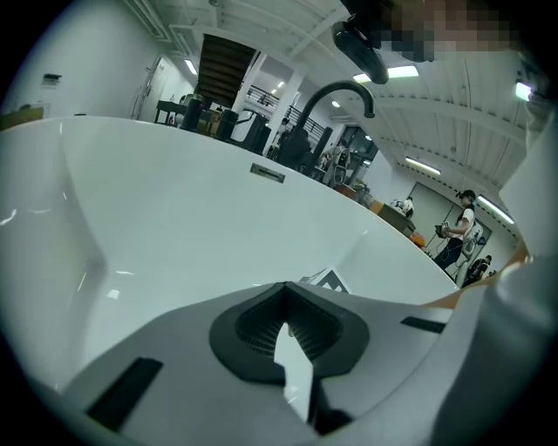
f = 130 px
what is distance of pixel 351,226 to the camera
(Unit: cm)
Depth: 67.2 centimetres.
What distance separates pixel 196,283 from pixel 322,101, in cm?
Approximately 984.9 centimetres.
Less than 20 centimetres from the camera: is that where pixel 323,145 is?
No
